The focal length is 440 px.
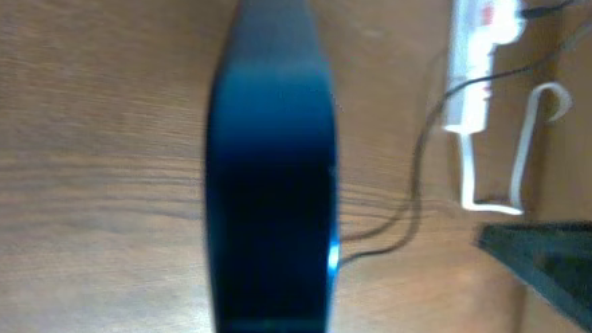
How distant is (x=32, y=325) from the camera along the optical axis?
206 mm

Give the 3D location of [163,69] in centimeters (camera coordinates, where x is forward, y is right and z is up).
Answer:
(24.8, -7.6, 5.6)

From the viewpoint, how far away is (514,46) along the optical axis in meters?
0.66

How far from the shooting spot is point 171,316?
263 millimetres

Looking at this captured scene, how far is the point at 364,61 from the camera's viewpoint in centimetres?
38.5

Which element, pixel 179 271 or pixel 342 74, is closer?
pixel 179 271

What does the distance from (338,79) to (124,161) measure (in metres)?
0.19

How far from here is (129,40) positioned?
0.23m

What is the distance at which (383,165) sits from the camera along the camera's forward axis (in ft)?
1.38

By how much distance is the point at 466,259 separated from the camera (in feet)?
1.95

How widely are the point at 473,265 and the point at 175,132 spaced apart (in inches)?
19.92

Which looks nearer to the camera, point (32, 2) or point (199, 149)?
point (32, 2)

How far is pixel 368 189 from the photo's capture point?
0.41 metres

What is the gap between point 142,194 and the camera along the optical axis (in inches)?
9.62

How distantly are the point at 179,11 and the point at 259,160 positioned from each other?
23.6 centimetres

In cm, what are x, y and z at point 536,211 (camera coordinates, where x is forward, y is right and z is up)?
(81.4, 44.2, -8.3)

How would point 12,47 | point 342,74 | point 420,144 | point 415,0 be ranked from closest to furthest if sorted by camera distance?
point 12,47
point 342,74
point 415,0
point 420,144

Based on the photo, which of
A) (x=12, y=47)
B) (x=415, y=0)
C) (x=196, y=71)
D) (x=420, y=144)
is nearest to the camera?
(x=12, y=47)

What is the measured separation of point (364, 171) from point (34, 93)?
274 millimetres

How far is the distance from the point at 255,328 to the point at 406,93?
1.369ft

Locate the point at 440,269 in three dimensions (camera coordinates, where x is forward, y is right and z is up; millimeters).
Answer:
(539, 178, -127)

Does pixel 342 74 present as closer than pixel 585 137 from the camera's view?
Yes

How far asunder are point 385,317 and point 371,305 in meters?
0.04
